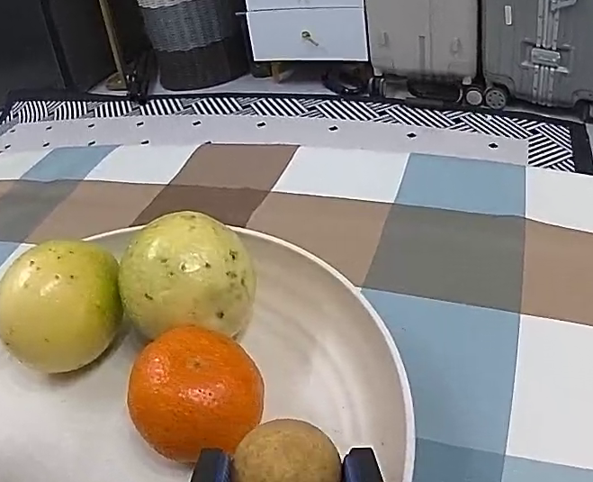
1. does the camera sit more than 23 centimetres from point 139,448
Nope
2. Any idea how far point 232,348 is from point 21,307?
8.4 centimetres
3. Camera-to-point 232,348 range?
17.0 centimetres
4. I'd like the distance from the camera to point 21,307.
18.6 centimetres
